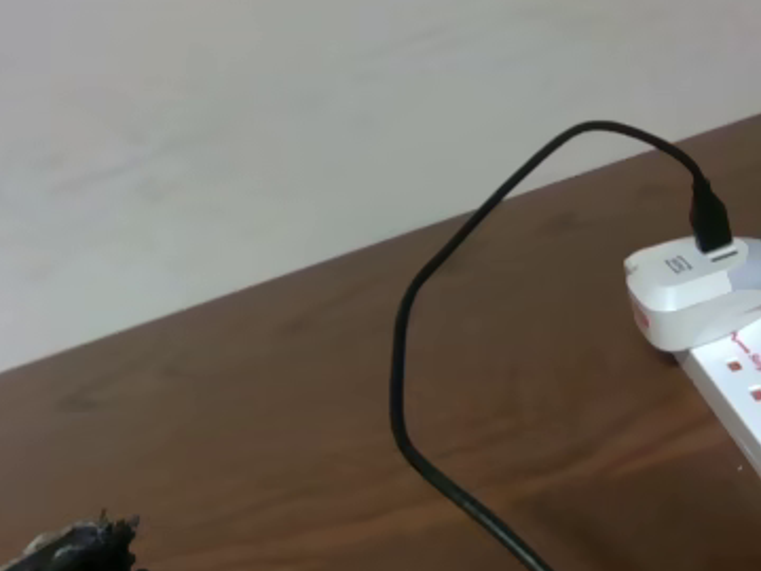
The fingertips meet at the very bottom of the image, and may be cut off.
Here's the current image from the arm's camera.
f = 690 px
What's the straight-line gap from fingertip to the white adapter at pixel x=685, y=286? -> About 10.2 inches straight-line.
